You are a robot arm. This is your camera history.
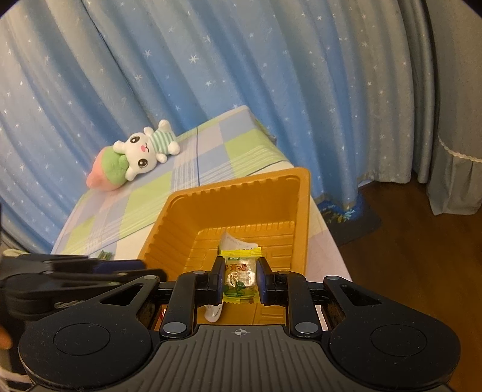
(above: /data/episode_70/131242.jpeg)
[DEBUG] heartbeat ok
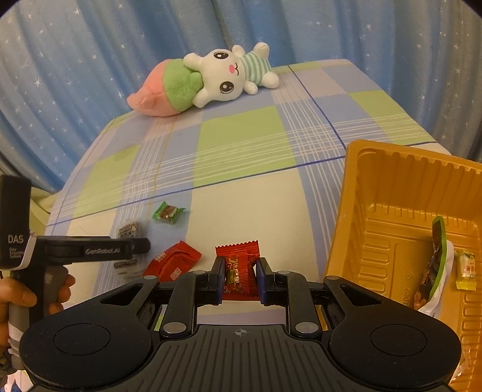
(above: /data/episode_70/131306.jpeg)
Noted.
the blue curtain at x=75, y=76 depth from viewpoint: 0.54 meters
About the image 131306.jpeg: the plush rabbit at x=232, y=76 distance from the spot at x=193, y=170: 0.23 meters
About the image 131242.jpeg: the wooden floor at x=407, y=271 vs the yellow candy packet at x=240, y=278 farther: the wooden floor
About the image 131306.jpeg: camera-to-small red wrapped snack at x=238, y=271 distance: 0.14 meters
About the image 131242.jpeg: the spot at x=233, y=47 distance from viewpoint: 0.65 meters
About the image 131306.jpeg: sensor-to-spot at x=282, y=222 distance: 0.24 meters
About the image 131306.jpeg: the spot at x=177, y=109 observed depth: 0.45 meters
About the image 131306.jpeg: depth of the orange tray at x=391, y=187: 0.20 meters
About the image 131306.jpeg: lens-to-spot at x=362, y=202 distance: 0.19 meters
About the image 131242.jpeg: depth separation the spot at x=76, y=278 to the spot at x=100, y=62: 0.40 meters
